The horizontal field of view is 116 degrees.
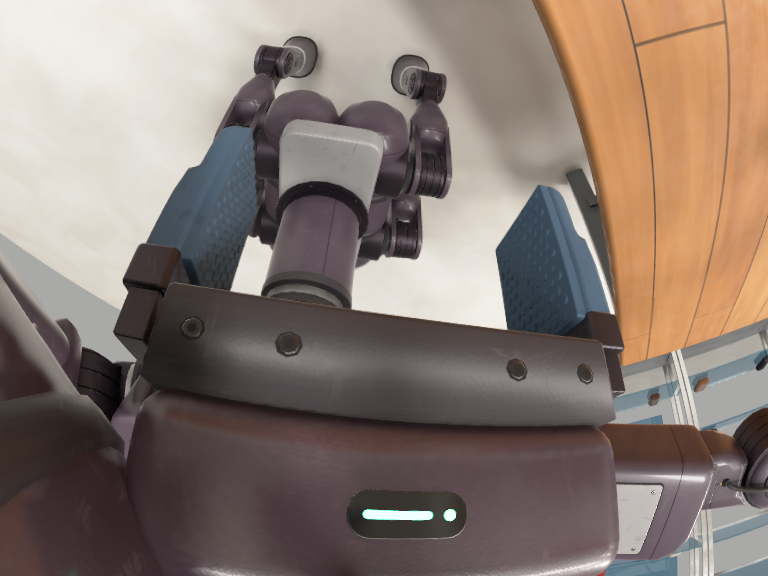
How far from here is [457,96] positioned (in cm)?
111.2

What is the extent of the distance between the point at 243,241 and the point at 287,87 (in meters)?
1.202

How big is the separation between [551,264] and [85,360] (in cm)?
42.5

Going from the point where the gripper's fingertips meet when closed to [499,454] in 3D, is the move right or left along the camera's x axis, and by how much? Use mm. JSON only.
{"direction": "right", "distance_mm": 18}

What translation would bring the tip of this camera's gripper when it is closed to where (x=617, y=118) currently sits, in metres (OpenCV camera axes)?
(0.268, -0.163, 0.221)

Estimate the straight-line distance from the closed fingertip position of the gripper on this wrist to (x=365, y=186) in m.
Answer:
0.598

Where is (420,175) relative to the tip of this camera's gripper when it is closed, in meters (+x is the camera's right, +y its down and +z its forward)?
(0.072, -0.198, 0.622)

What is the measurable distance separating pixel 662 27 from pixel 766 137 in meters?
0.270

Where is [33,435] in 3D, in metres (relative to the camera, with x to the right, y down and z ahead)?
(-0.040, 0.017, 0.027)

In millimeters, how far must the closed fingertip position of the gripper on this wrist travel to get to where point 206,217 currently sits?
65

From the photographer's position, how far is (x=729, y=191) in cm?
39.9

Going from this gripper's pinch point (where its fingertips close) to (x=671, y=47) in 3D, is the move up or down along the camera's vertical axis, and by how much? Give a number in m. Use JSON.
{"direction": "up", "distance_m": 0.221}

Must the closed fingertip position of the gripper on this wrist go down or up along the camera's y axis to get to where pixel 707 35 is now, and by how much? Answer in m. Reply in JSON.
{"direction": "up", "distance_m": 0.238}

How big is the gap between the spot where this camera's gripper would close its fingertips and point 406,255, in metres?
0.831

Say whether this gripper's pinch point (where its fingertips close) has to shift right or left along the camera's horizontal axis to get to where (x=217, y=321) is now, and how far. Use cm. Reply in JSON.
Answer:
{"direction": "left", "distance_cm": 3.2}

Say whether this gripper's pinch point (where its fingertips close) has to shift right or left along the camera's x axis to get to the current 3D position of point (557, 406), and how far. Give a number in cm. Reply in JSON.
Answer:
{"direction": "right", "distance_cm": 3.2}

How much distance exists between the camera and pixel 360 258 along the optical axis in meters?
0.955

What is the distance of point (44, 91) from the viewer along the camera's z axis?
0.950 m

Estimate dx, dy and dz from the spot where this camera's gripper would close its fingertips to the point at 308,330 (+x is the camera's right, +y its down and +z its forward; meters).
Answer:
(-0.016, 0.040, -0.062)

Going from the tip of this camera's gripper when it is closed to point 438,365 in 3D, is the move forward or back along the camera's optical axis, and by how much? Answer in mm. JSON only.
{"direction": "back", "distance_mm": 60}
